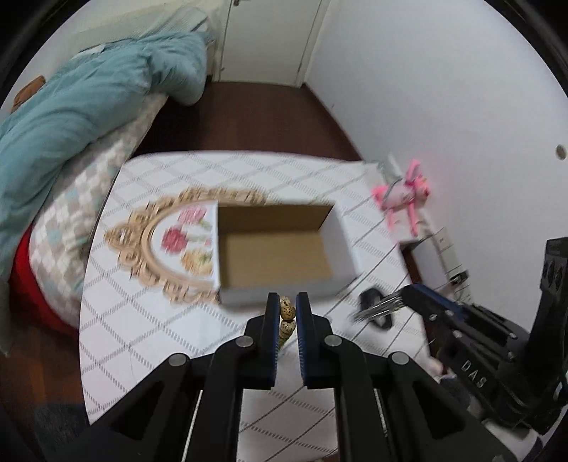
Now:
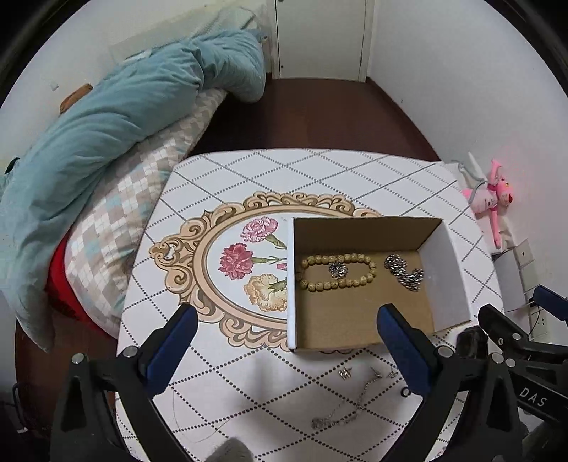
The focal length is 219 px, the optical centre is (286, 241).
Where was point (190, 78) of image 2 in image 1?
[141, 84]
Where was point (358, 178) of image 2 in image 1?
[274, 174]
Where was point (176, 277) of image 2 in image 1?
[128, 256]
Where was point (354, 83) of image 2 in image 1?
[290, 88]
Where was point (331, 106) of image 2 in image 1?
[264, 110]
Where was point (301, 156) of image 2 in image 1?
[228, 157]
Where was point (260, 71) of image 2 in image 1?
[201, 76]
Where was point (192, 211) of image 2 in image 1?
[138, 203]
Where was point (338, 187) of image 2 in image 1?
[255, 182]
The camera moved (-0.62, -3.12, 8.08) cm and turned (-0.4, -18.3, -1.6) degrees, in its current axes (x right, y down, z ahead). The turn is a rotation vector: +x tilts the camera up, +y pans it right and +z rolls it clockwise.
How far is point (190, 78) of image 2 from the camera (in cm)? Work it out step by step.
In image 1: (141, 84)
Lens distortion: too large to triangulate
Estimated depth ≈ 37.9 cm
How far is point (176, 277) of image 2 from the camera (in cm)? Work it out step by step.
In image 1: (128, 256)
Lens distortion: too large to triangulate
Estimated depth ≈ 25.2 cm
